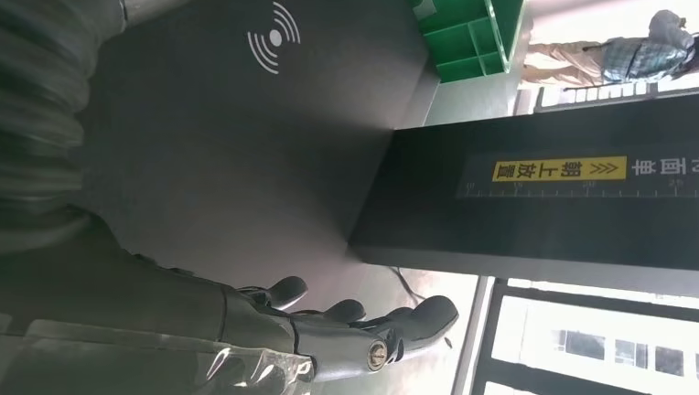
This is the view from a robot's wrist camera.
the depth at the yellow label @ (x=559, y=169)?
28.5 cm

